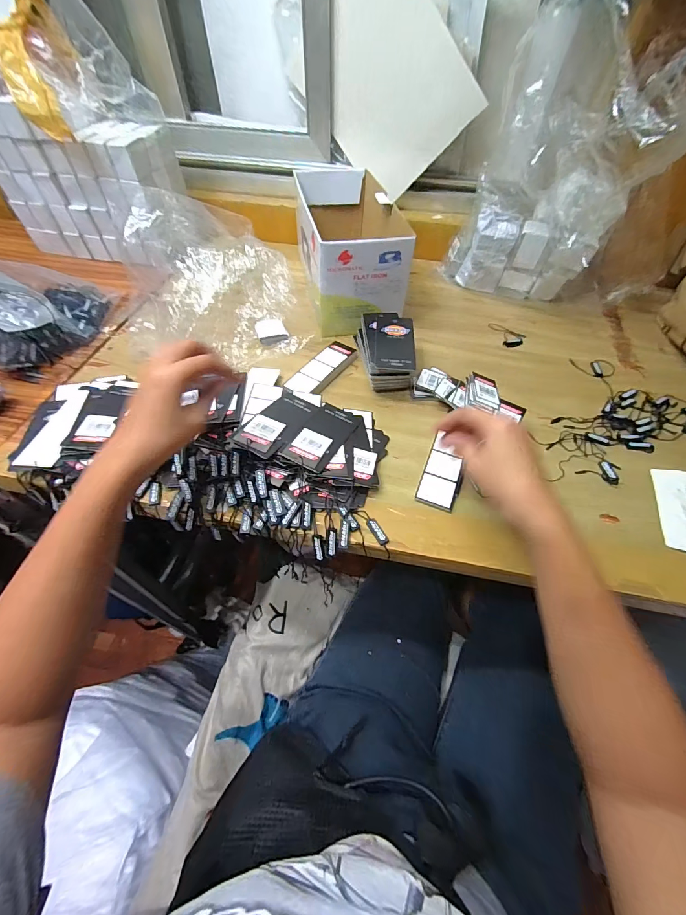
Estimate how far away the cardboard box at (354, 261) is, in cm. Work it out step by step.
Opposite edges: (354, 168), (354, 335)
Real size ≈ 26.8 cm
Size in pixels = 335 − 168 = 167 px
Focal length ≈ 360 px
Distance from the camera = focal length × real size / size in pixels = 360 × 26.8 / 167 = 57.8 cm
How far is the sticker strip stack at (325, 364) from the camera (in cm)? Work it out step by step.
Opposite edges: (296, 393), (349, 346)
Real size ≈ 9.5 cm
Size in pixels = √((349 − 296)² + (393 − 346)²) = 71 px
Distance from the camera = focal length × real size / size in pixels = 360 × 9.5 / 71 = 48.2 cm
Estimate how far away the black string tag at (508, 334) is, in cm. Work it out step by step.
Opposite edges: (488, 326), (524, 342)
Real size ≈ 6.0 cm
Size in pixels = √((524 − 488)² + (342 − 326)²) = 39 px
Distance from the camera = focal length × real size / size in pixels = 360 × 6.0 / 39 = 55.4 cm
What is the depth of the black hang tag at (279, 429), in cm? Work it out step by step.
Opposite edges: (245, 450), (306, 400)
Real size ≈ 8.8 cm
Size in pixels = √((306 − 245)² + (450 − 400)²) = 79 px
Distance from the camera = focal length × real size / size in pixels = 360 × 8.8 / 79 = 40.1 cm
